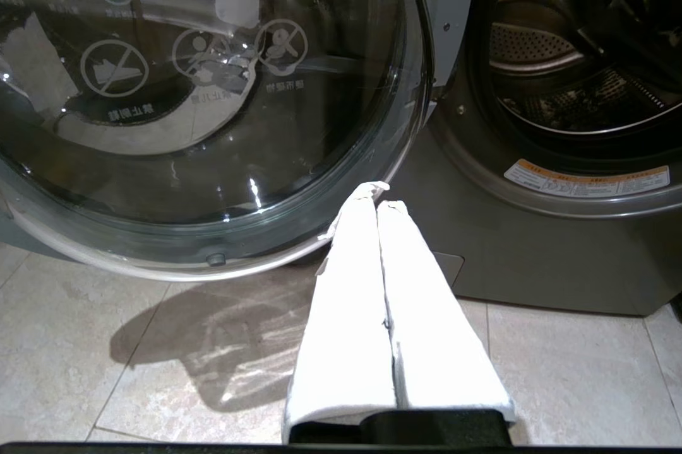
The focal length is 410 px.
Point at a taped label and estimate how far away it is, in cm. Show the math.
Position in the image: (562, 185)
Edge pixels: (504, 176), (668, 184)
Apparent size = √((668 - 504)² + (184 - 176)²) = 164 px
True size ≈ 24.0 cm
Distance from the camera = focal length · true size / apparent size = 410 · 24.0 / 164 = 60.0 cm
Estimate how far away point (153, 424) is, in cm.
67.7
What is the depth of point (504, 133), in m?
0.596
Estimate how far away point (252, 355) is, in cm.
76.5
